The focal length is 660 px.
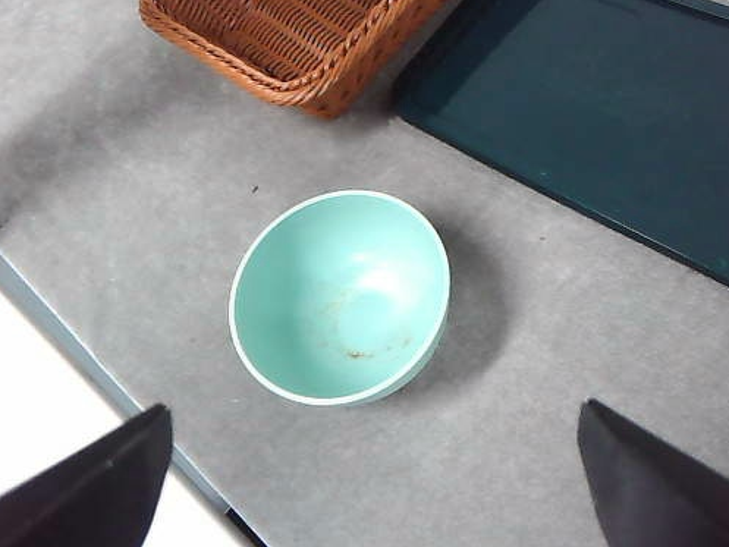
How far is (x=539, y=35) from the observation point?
0.435 meters

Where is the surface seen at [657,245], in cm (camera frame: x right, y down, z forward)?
(15.7, -1.5, 35.2)

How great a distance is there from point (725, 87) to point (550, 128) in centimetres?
9.9

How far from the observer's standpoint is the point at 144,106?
1.696ft

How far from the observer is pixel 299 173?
44.8 cm

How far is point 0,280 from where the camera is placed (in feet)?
1.597

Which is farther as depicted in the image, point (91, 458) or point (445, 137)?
point (445, 137)

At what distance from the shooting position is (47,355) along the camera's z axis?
440mm

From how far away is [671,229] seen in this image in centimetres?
35.4

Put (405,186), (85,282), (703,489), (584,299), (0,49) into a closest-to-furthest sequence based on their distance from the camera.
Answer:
(703,489) < (584,299) < (405,186) < (85,282) < (0,49)

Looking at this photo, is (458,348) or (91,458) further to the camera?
(458,348)

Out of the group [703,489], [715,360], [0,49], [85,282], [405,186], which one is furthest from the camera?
[0,49]

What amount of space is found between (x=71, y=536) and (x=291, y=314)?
294mm

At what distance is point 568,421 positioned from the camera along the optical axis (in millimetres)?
332

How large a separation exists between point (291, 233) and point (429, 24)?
0.666 ft

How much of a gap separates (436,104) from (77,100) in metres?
0.302

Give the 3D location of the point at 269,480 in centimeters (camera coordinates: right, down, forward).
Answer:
(-5.2, 11.3, 36.5)

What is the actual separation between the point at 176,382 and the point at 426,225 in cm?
18.5

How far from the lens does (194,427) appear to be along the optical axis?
1.283 feet

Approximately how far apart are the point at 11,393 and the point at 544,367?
33.5 centimetres

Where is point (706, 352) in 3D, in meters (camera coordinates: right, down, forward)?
(0.169, 0.039, 0.327)

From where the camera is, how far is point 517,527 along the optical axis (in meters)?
0.319

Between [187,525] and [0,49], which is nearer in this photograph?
[187,525]
